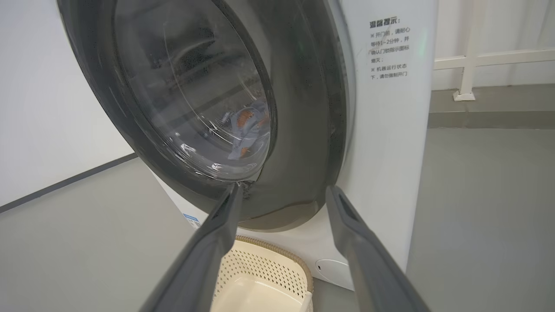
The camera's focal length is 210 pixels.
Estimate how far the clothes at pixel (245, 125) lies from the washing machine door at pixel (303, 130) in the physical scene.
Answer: approximately 23.7 cm
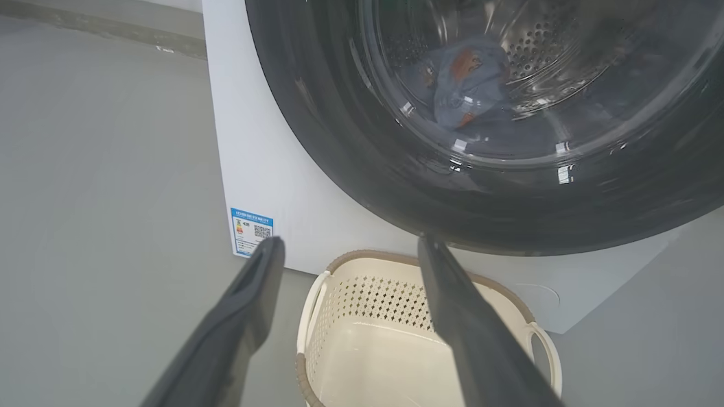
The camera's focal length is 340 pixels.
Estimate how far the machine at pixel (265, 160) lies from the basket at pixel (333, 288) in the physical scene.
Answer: approximately 18.6 cm
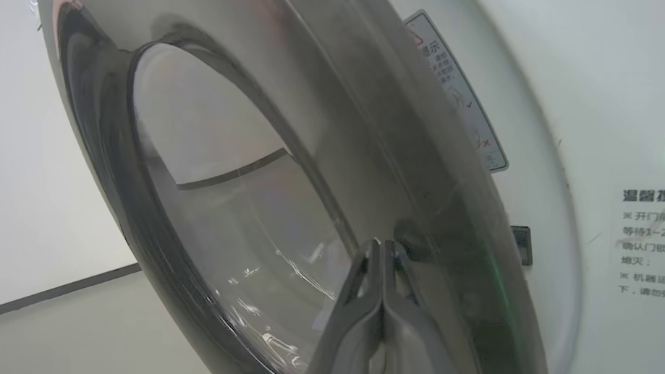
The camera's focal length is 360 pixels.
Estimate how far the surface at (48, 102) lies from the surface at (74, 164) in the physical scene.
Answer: approximately 23.3 cm
